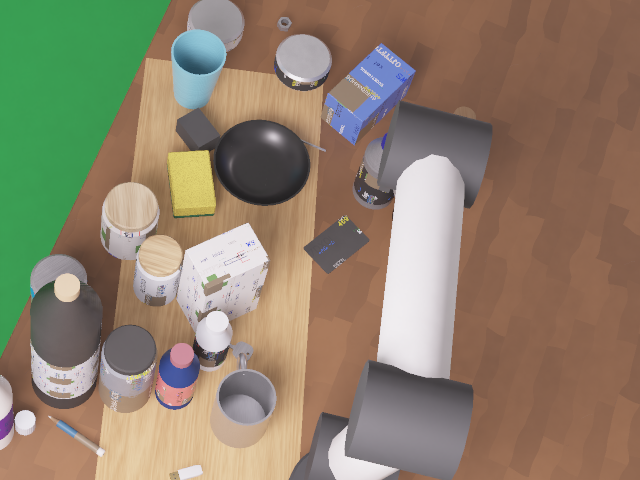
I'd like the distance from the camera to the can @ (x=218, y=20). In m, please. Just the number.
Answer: 2.43
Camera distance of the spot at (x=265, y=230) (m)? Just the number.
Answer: 2.32
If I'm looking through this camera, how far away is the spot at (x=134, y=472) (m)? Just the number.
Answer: 2.14
